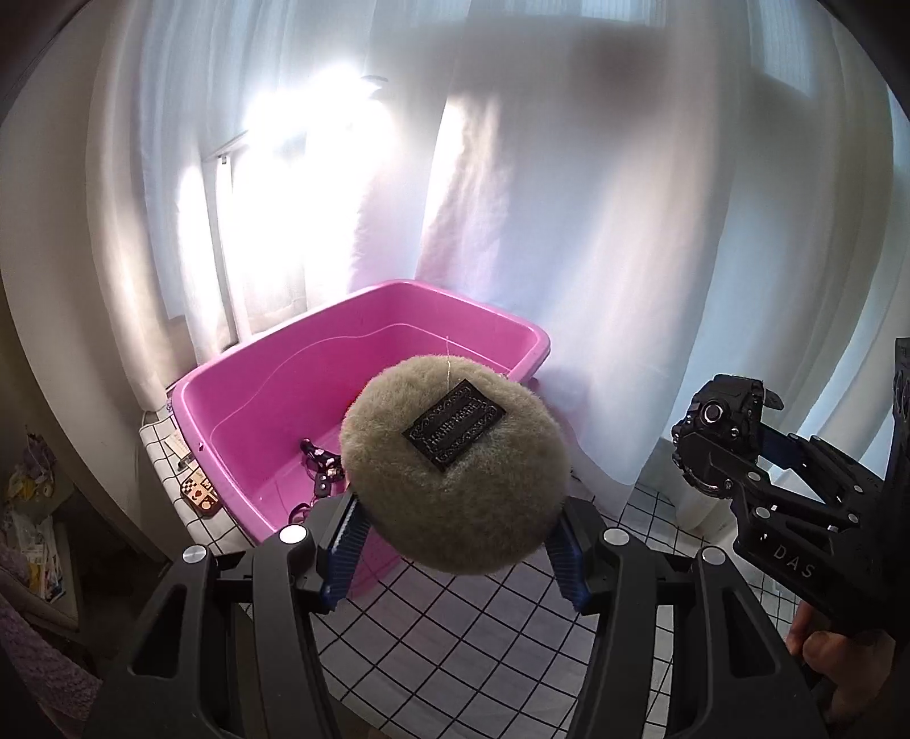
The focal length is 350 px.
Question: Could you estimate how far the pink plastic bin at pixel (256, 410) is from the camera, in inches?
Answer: 13.7 inches

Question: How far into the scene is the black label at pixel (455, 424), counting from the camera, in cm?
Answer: 9.2 centimetres

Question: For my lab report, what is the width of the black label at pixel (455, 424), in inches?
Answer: 0.6 inches

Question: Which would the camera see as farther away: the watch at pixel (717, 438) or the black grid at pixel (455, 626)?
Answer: the black grid

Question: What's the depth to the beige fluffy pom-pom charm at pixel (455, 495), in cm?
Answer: 8.4 centimetres

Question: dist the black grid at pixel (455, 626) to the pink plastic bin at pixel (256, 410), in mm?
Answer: 316 millimetres

